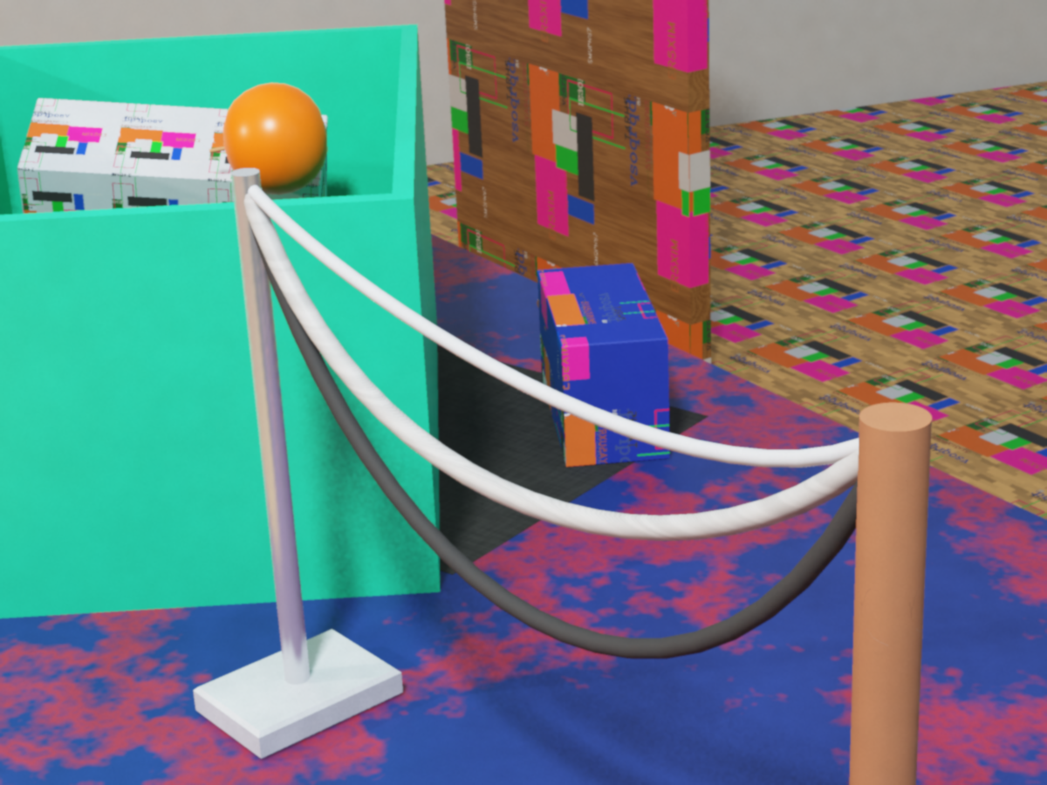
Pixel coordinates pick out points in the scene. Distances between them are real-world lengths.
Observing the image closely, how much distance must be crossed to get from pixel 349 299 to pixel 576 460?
250mm

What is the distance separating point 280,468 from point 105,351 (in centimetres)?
14.6

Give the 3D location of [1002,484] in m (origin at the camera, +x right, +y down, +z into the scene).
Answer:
(0.701, 0.135, 2.832)

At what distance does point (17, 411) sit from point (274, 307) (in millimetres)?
143

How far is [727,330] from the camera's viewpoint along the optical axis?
3.446m

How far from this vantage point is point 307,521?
1018 mm

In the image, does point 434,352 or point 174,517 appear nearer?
point 174,517

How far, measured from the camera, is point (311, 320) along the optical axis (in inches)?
32.42

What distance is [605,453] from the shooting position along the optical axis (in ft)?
3.846

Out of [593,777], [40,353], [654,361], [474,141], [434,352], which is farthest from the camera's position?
[474,141]

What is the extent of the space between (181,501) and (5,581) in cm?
10.6

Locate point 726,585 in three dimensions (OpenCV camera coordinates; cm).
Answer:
(10.8, 10.3, 103.1)

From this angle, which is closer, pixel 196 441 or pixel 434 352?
pixel 196 441

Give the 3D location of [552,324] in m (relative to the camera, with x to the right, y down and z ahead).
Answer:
(0.018, -0.042, 1.189)

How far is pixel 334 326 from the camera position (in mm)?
976

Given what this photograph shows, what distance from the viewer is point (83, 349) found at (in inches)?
38.38

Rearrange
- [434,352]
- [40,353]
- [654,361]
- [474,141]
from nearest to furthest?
1. [40,353]
2. [654,361]
3. [434,352]
4. [474,141]

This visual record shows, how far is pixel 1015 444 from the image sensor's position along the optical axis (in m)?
2.956

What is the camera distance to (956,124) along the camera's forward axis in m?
4.612

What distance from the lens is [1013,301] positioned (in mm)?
3516

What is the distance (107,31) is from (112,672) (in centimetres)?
336.7

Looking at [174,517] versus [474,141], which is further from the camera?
[474,141]

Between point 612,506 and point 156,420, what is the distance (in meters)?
0.278
